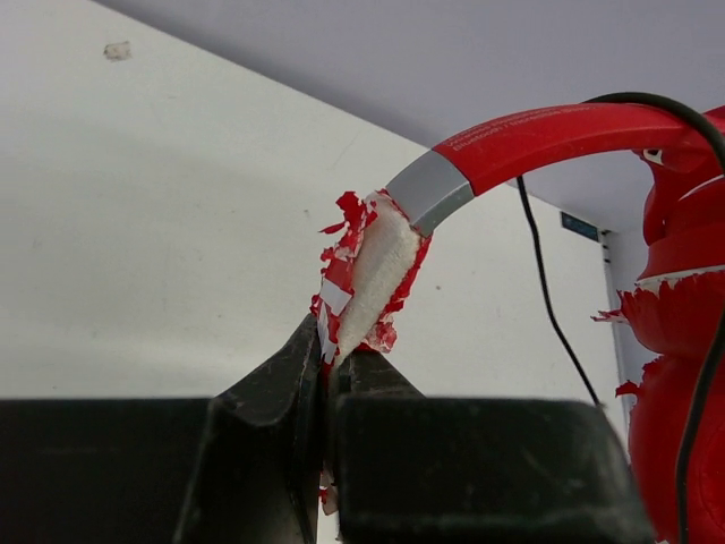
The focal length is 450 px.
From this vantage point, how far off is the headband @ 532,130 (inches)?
~3.7 inches.

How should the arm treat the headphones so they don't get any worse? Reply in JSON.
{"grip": "gentle", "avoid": ["rubbing the flaking covering", "snagging the black cable"], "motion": "slow"}

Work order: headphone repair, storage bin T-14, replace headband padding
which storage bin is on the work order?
Bin T-14

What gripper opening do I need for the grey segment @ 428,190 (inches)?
~0.6 inches.

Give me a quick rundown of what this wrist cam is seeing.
Two dark gripper fingers at the bottom are at the worn headband of a pair of red headphones, over a plain white surface. The red covering is peeling and pale padding shows through, and a black cable runs down on the right.

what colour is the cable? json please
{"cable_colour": "black"}

